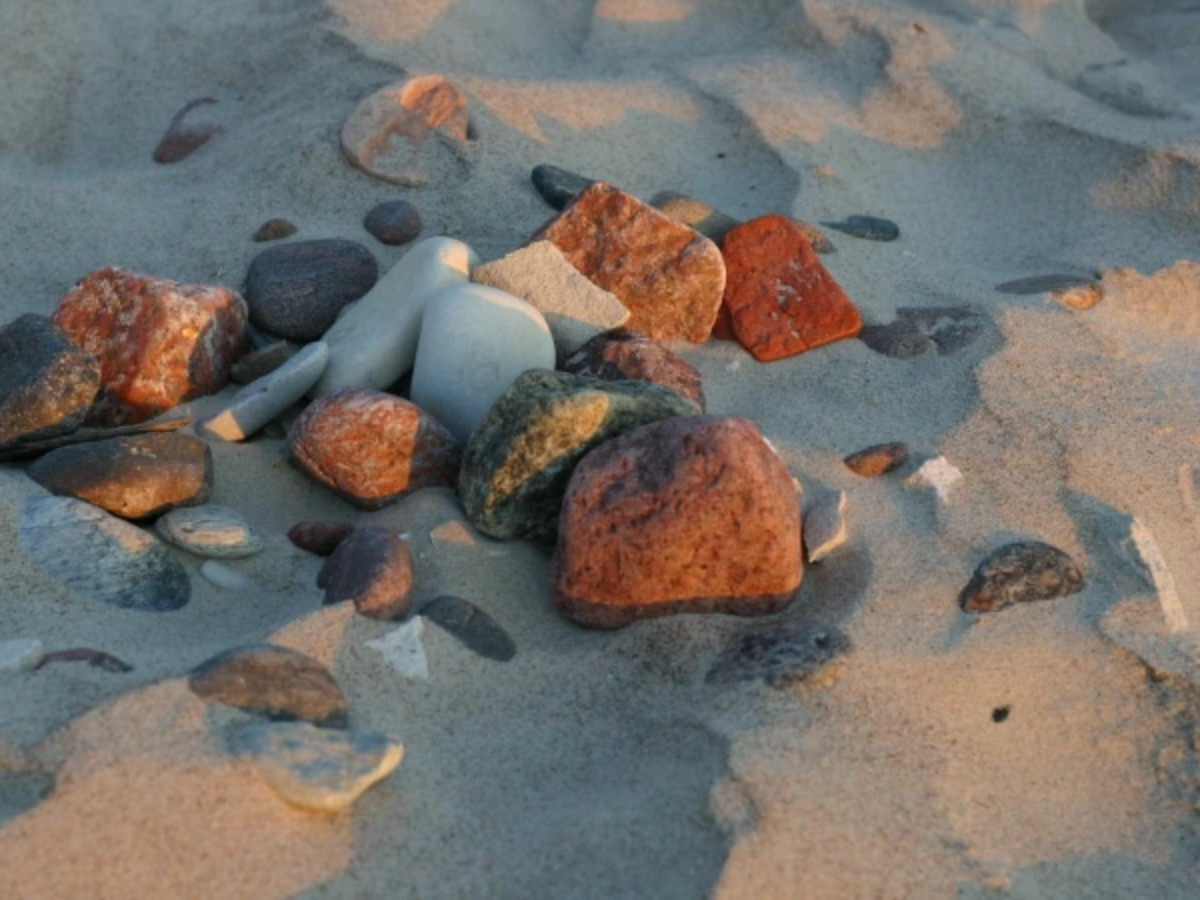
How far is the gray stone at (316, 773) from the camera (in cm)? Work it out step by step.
Edges: (227, 741), (401, 763)
Physical span ≈ 22.7 cm
Span in the image = √((401 − 227)² + (763 − 741)²) = 175 px
Focal length ≈ 1460 px
Distance from the camera = focal length × physical span ÷ span in the image = 1460 × 22.7 ÷ 175 = 189.4 cm
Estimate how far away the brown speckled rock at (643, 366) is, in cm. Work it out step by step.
Edges: (568, 357), (704, 395)
Physical span ≈ 26.3 cm
Span in the image = √((704 − 568)² + (395 − 357)²) = 141 px
Distance from the camera = focal length × physical span ÷ span in the image = 1460 × 26.3 ÷ 141 = 272.3 cm
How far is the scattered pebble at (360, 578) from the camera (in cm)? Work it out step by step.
Edges: (317, 576), (414, 576)
Physical span ≈ 15.0 cm
Span in the image = 414 − 317 = 97 px
Distance from the camera = focal length × physical span ÷ span in the image = 1460 × 15.0 ÷ 97 = 225.8 cm
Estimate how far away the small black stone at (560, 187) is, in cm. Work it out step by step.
Edges: (536, 165), (572, 202)
Physical span ≈ 11.8 cm
Span in the image = √((572 − 536)² + (202 − 165)²) = 52 px
Distance from the camera = focal length × physical span ÷ span in the image = 1460 × 11.8 ÷ 52 = 331.3 cm
